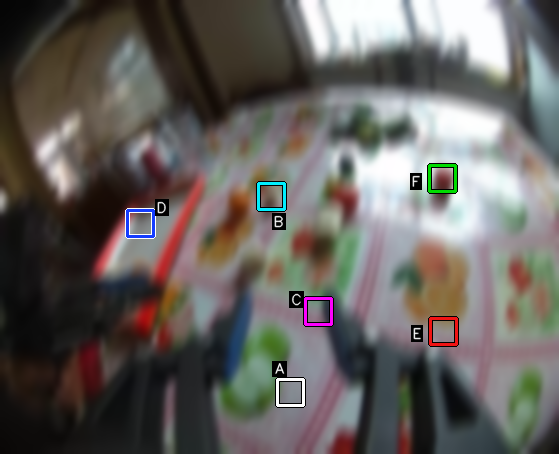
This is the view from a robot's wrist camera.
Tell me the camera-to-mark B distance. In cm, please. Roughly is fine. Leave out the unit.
28
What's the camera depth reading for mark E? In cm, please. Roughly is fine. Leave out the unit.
13
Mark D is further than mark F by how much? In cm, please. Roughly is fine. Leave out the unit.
18
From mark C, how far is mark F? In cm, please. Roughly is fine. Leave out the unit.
22
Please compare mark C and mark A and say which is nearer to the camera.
mark A
